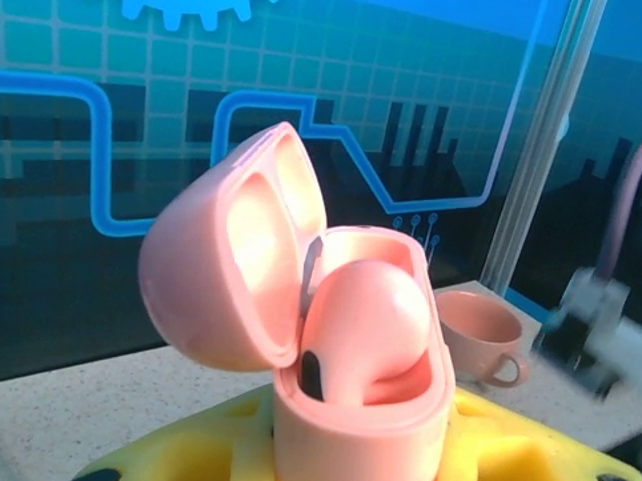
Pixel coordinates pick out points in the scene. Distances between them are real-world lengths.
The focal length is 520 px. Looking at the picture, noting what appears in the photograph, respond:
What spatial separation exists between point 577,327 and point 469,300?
0.454 metres

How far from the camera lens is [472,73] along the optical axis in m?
0.704

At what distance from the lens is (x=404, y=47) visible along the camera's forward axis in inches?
24.47

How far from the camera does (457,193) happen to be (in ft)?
2.612

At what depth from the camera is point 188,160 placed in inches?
20.99

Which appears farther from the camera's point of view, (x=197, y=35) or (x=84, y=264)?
(x=84, y=264)

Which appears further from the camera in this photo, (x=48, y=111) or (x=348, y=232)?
(x=48, y=111)

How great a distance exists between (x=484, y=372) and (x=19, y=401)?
486 mm

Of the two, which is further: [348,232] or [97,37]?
[97,37]

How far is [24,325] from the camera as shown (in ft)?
1.681

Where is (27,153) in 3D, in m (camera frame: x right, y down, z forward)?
(-0.250, -0.074, 0.450)

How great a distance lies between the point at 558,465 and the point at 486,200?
826 mm

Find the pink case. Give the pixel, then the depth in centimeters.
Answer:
(349, 441), 5.4 centimeters

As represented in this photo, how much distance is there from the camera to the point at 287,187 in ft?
0.290

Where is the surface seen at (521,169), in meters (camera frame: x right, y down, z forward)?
(0.336, -0.118, 0.847)

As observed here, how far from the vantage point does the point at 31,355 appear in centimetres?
52.8

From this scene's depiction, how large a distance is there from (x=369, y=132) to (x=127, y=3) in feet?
1.028

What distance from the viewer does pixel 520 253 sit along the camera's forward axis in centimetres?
89.9
